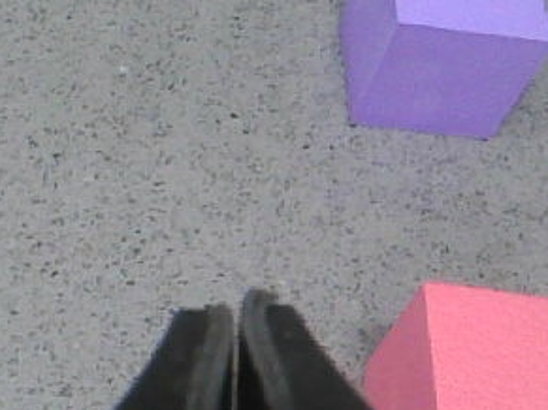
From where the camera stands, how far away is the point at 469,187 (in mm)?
374

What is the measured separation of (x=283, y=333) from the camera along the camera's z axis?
0.358 ft

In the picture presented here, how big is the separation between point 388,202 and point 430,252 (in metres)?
0.026

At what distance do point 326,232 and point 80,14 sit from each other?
14.0 centimetres

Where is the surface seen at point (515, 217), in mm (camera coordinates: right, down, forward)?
(95, 5, 370)

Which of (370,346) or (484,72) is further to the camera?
(484,72)

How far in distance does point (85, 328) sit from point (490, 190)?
0.562 feet

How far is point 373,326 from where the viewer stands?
0.327 metres

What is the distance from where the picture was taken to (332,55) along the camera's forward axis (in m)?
0.400

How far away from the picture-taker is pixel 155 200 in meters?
0.337

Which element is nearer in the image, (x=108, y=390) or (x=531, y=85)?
(x=108, y=390)

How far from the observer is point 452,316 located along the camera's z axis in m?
0.267

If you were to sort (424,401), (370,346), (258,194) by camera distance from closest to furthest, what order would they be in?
(424,401)
(370,346)
(258,194)

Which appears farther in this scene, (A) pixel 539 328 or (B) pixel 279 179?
(B) pixel 279 179

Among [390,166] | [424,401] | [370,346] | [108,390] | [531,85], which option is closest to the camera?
[424,401]

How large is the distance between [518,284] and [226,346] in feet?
0.857

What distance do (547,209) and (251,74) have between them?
0.131m

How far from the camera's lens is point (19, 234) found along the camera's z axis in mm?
317

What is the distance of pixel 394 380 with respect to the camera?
286 mm

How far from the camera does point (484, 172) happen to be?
0.380 metres

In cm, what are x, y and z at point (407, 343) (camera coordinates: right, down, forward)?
(3.9, 4.1, 27.9)

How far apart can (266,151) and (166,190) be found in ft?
0.149

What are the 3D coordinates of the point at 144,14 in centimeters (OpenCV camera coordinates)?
(-5.6, -8.2, 39.0)
